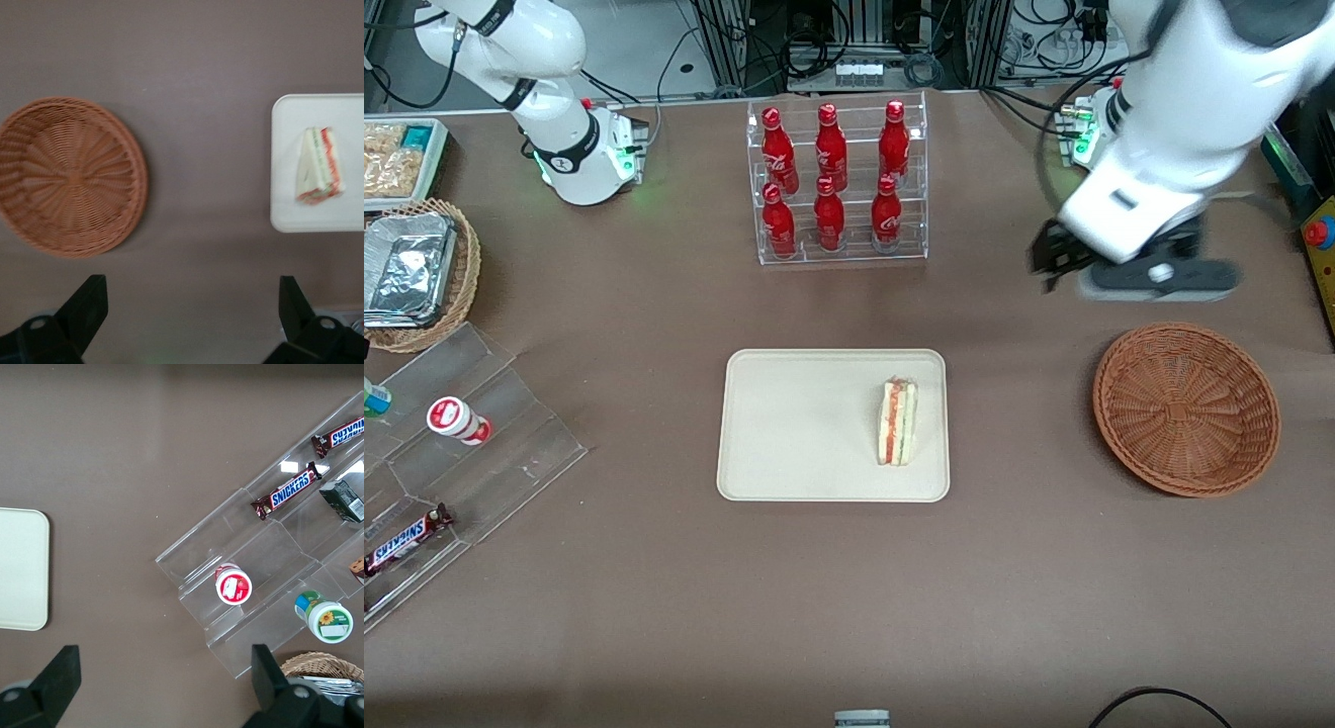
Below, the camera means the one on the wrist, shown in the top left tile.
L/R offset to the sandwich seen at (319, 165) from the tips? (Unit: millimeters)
right: 195mm
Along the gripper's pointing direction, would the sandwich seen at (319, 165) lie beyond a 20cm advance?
yep
